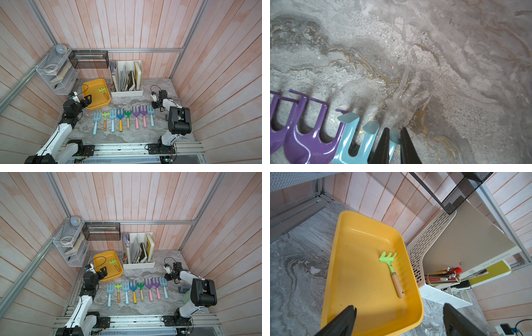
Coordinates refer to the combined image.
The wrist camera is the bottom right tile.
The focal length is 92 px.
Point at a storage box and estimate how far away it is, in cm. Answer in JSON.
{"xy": [362, 271], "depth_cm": 29.5}
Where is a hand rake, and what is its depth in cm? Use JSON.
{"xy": [391, 270], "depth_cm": 35.6}
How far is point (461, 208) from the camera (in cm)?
30.5
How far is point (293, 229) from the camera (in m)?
0.250
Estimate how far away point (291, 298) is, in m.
0.184
